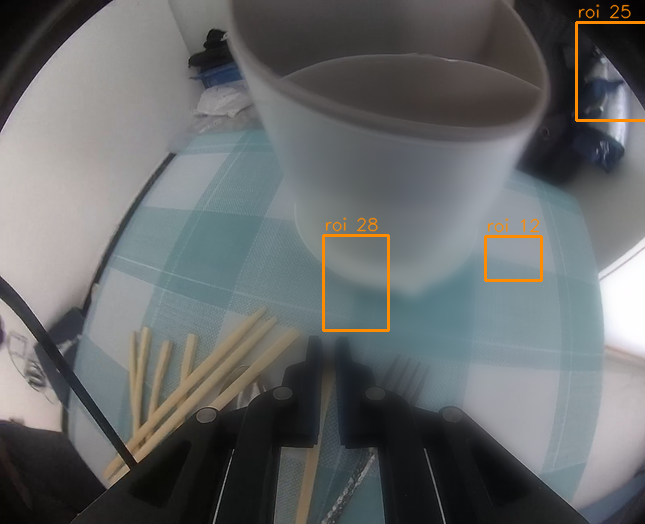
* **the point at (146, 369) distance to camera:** 12.9 cm
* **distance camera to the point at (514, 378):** 10.5 cm
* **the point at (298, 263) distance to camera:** 14.3 cm
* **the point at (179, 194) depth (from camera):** 17.7 cm
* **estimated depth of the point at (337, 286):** 13.1 cm
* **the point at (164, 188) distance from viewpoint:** 18.3 cm
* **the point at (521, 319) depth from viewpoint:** 11.7 cm
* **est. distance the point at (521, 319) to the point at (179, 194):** 27.3 cm
